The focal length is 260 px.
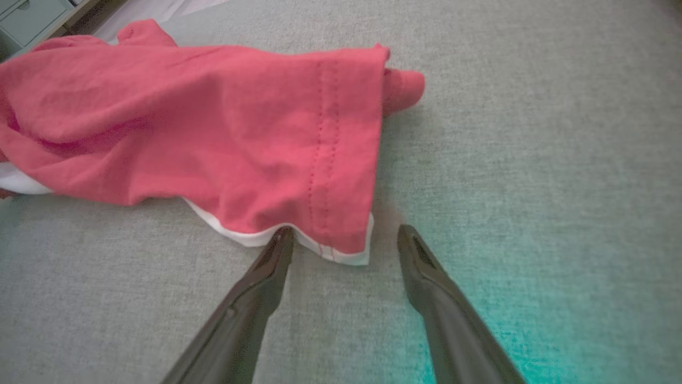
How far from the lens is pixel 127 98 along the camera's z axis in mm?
126

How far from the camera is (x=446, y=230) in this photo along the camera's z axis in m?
0.10

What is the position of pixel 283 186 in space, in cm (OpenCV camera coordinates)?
(-2.0, -0.9, 9.2)

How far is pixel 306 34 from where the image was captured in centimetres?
17.4

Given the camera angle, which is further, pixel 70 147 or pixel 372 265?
pixel 70 147

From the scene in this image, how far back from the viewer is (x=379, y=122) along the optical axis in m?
0.08

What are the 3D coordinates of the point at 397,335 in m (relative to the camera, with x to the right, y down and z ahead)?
(0.019, 0.041, 0.087)

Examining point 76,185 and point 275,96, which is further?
point 76,185

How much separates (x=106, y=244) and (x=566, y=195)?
208mm

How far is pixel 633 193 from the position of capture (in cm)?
8.7

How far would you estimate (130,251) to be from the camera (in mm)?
127

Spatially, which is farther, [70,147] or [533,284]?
[70,147]

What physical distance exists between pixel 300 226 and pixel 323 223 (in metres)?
0.01

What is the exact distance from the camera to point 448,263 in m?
0.09

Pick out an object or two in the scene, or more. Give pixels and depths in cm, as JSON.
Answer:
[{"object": "stitched hem", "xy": [352, 160], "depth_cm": 8.3}]

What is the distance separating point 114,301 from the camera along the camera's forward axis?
119mm

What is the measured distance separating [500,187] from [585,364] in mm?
61

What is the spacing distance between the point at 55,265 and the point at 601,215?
254mm
